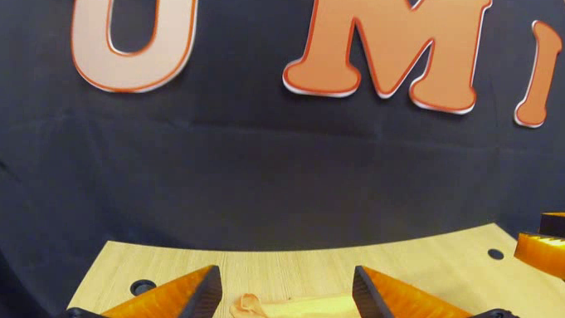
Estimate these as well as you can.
### How much more depth does point <465, 141> have than point <140, 65> in centimeters?
14.7

### the depth at point <300, 10> in centimeters?
31.7

### Could you figure out which of point <122, 16> and point <295, 227> is farther away?
point <295, 227>

### What's the distance from my viewpoint to point <387, 184> in centimeters?
50.0

### what is distance between point <140, 65> and point <335, 59>
(in centimeters)
28.8

